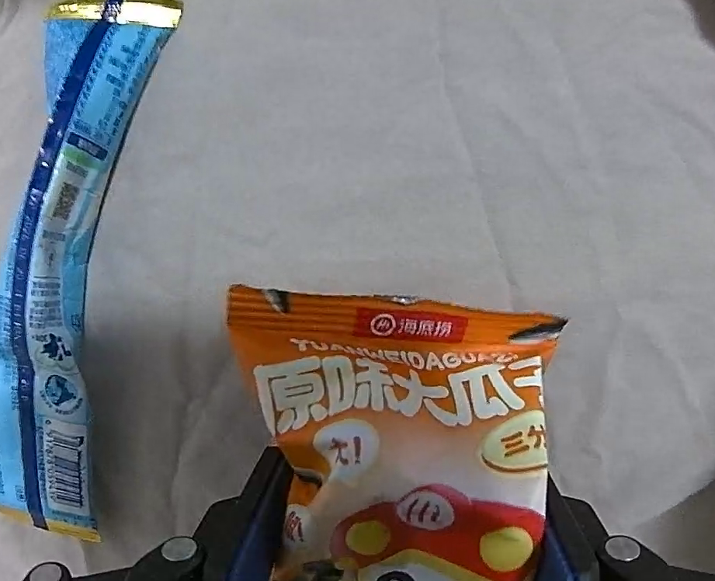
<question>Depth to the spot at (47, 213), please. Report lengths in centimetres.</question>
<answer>10.1 cm</answer>
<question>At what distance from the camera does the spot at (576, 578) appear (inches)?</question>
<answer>2.4 in</answer>
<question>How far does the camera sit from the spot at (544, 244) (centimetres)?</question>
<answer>9.6 cm</answer>
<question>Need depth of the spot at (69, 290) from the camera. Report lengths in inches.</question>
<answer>4.3 in</answer>
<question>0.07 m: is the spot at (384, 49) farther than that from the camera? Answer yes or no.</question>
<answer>Yes</answer>
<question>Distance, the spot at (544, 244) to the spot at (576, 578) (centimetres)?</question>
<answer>6.6 cm</answer>
